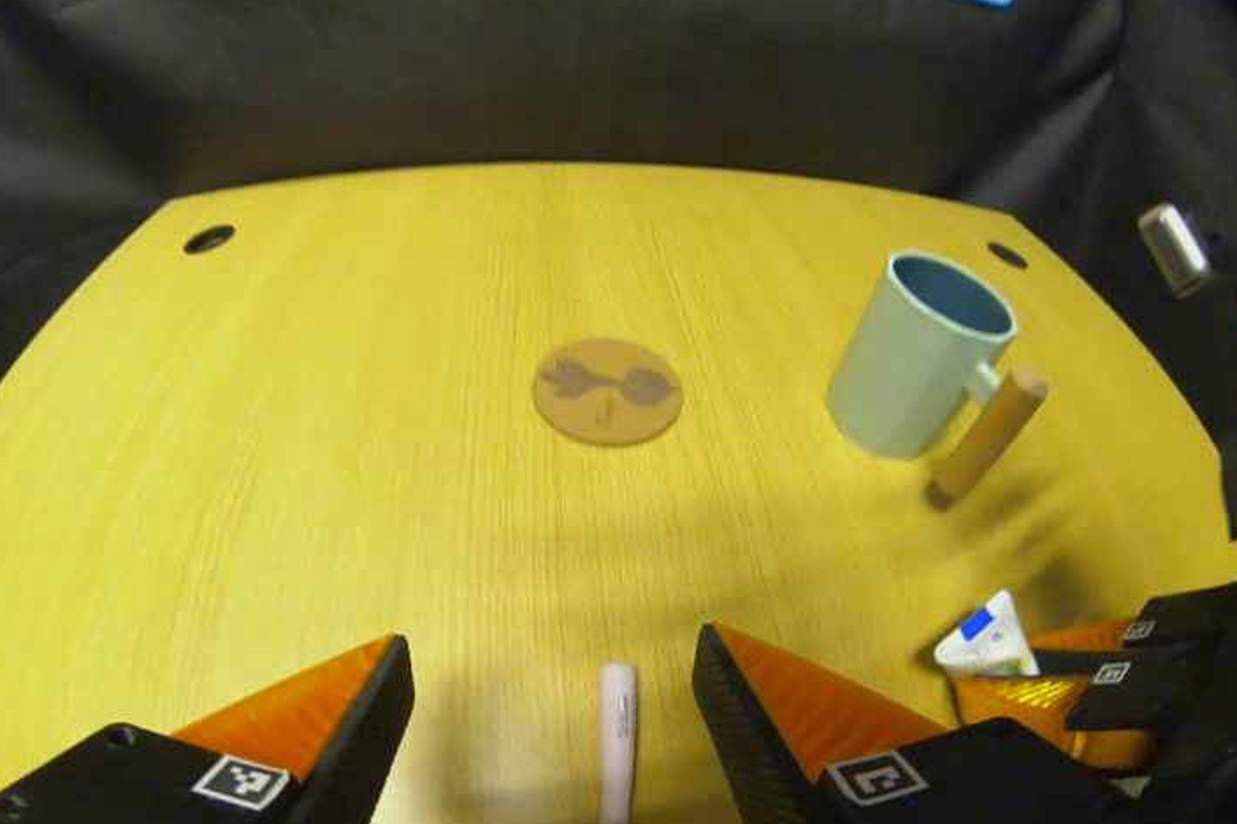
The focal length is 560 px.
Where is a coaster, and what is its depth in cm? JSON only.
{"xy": [603, 385], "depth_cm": 29.9}
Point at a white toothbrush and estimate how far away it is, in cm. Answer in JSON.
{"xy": [619, 684], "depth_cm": 17.6}
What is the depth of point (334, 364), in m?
0.306
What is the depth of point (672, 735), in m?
0.169
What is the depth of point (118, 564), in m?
0.201
